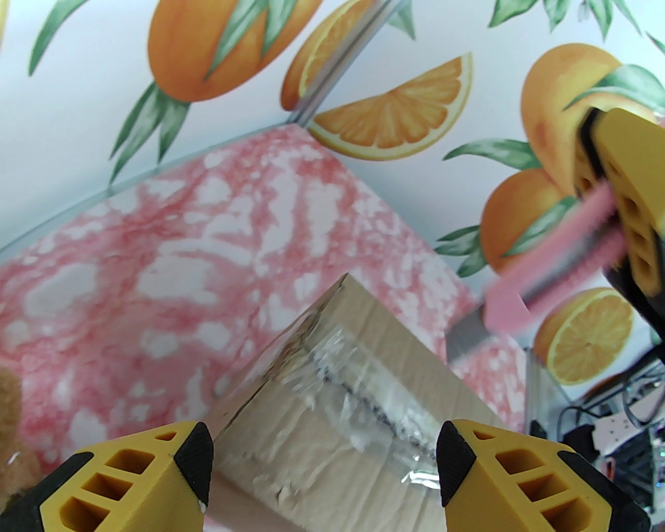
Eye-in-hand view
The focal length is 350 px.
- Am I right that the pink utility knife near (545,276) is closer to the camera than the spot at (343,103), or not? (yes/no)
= yes
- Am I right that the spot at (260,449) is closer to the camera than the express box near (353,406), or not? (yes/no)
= yes
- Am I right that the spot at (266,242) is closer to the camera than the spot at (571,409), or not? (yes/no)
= yes
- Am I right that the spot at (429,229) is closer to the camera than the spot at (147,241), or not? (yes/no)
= no
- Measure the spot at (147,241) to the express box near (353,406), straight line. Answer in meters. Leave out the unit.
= 0.275
